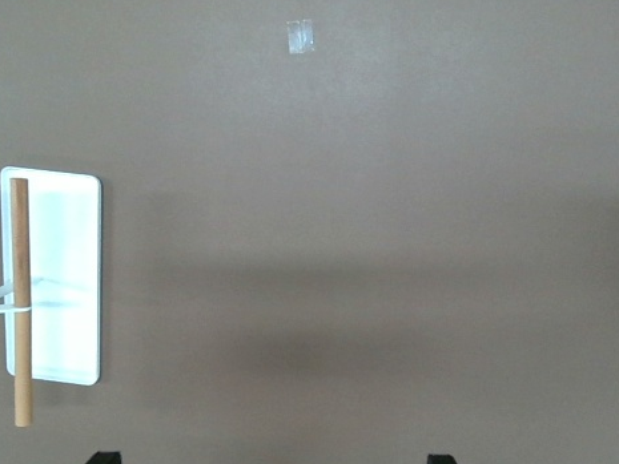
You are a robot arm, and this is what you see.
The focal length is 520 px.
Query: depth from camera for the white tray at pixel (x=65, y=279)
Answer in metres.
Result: Approx. 0.559 m
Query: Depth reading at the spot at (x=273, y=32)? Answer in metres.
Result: Approx. 0.518 m
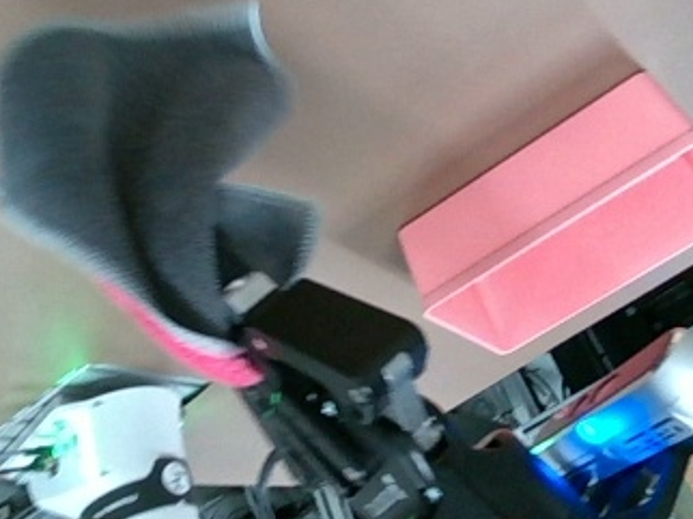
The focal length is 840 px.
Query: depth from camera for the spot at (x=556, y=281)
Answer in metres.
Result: Approx. 1.019 m
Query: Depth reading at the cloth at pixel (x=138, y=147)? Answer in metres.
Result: Approx. 0.398 m
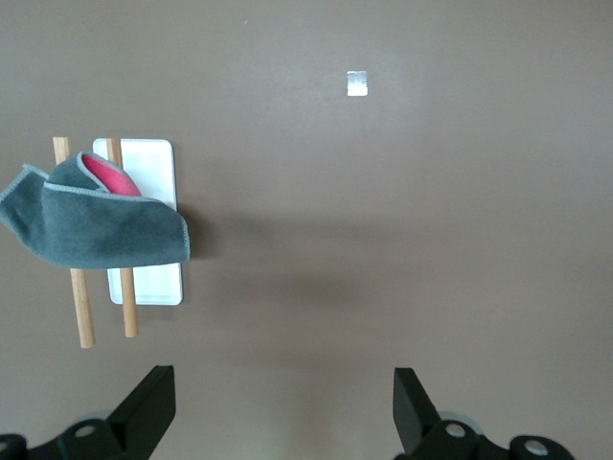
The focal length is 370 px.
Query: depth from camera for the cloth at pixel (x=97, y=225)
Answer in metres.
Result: Approx. 0.397 m
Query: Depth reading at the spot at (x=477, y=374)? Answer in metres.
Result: Approx. 0.579 m
